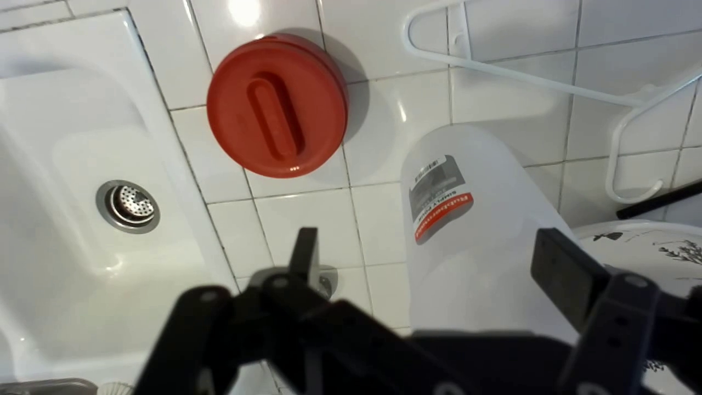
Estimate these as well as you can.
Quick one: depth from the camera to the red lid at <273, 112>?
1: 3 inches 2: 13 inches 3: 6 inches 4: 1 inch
2
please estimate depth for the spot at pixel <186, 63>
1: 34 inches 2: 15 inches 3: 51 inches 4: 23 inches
2
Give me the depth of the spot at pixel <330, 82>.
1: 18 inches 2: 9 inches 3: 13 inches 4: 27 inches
3
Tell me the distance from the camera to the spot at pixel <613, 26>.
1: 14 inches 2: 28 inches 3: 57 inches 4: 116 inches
1
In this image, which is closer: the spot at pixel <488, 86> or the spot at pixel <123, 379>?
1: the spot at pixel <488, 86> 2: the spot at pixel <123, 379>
1
